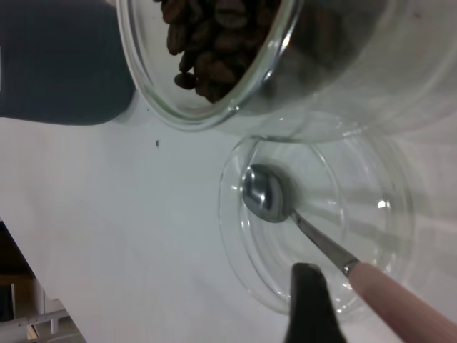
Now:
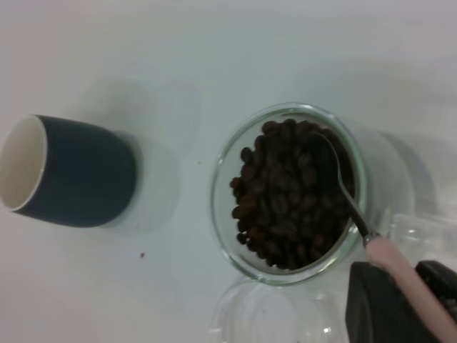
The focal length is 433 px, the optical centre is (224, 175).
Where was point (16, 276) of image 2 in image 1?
[72, 197]
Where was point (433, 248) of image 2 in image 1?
out of view
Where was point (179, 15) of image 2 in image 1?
out of view
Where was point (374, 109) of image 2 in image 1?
out of view
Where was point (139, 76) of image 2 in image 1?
out of view
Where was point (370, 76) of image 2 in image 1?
out of view
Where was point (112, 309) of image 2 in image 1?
[145, 213]
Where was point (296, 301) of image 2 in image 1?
[330, 154]
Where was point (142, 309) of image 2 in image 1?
[169, 206]
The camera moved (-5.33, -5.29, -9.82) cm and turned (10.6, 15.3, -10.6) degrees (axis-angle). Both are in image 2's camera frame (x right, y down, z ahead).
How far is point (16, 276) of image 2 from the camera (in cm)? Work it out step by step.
Same point in image 1: (72, 197)
Lens distortion: small
Corrected for the turn = (72, 197) rotated by (-10.6, -15.3, 10.6) degrees = (-90, 243)
Shift in x = -90 - 16 = -106 px
Pixels from centre = -90 - 224 = -314 px
Depth = (focal length × move right - pixels from centre × move ahead) / shift = (433 × (-5.33) - (-314) × (-9.82)) / (-106) = (-2307.89 - 3083.48) / (-106) = -5391.37 / (-106) = 50.9 cm
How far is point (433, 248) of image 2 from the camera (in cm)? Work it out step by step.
Same point in image 1: out of view, so can't triangulate
Estimated depth ≈ 23.7 cm
